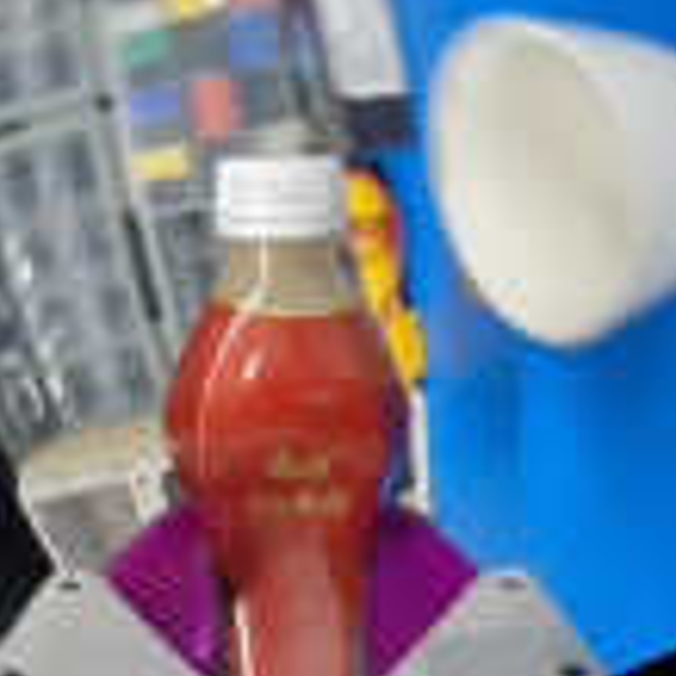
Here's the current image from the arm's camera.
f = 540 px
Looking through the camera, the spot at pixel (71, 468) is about 395 millimetres away.
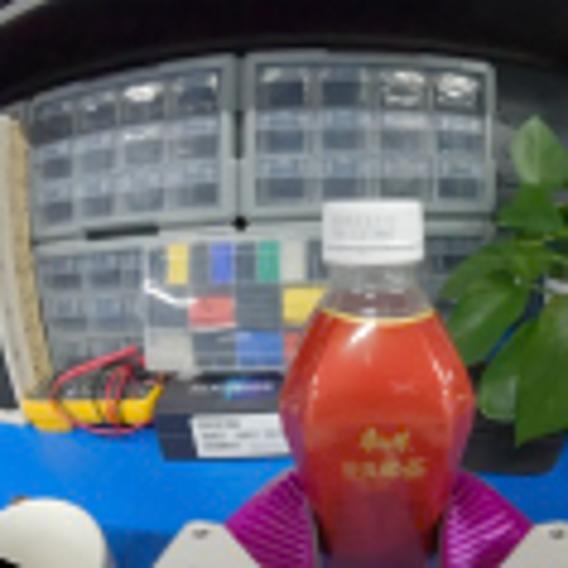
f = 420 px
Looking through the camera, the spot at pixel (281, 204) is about 439 millimetres away.
